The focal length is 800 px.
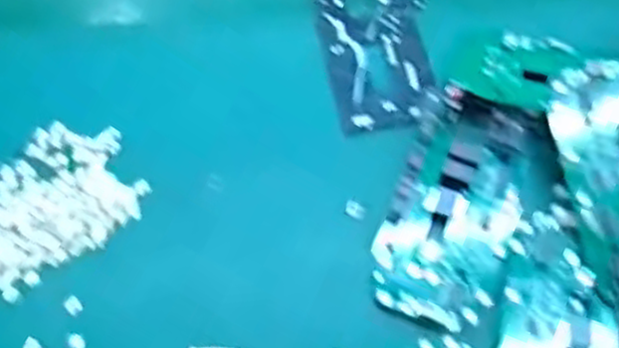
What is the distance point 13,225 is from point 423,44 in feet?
0.58

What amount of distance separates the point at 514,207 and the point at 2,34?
0.23 metres

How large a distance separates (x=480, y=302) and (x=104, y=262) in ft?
0.45

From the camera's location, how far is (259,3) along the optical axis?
0.34 metres

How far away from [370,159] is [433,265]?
0.05m

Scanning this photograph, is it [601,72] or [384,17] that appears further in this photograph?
[384,17]

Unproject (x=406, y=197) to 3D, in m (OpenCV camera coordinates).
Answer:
(0.036, 0.009, 0.296)

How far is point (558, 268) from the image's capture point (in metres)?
0.28

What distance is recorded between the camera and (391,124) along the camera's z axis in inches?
12.47

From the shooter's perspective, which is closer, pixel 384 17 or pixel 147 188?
pixel 147 188

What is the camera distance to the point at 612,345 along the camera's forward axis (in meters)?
0.27

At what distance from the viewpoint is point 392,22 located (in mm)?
339

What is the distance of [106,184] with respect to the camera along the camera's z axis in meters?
0.30

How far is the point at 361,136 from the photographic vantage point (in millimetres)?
315

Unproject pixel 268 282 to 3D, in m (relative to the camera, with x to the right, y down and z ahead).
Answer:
(-0.015, 0.040, 0.290)

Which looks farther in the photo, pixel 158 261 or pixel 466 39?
pixel 466 39

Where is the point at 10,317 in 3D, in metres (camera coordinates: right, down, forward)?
(-0.108, 0.052, 0.286)

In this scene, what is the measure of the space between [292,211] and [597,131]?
117 mm

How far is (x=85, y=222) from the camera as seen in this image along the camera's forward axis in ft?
0.97

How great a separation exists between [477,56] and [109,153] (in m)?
0.15

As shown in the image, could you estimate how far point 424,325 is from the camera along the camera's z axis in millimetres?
282
